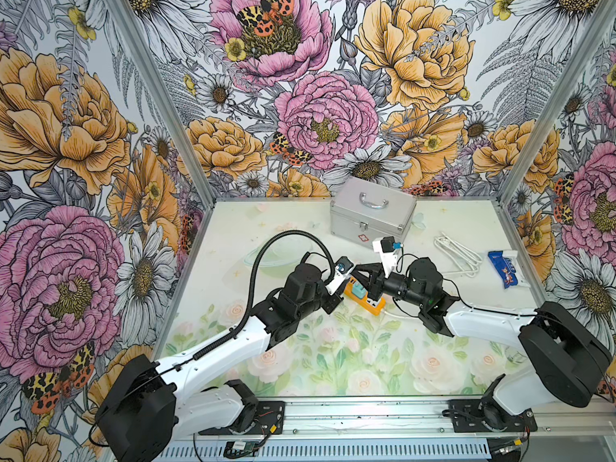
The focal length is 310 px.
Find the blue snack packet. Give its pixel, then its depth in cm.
(505, 267), 99.6 cm
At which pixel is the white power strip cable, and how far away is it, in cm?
(467, 261), 103.1 cm
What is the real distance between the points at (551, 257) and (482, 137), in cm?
45.4
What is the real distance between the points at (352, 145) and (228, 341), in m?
0.77
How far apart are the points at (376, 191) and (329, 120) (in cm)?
28.2
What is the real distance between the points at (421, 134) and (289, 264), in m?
0.63
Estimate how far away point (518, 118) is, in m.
1.01
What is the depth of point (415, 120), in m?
1.02
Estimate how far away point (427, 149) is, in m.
1.10
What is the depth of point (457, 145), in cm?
108.8
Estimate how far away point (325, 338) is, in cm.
88.7
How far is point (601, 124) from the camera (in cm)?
80.4
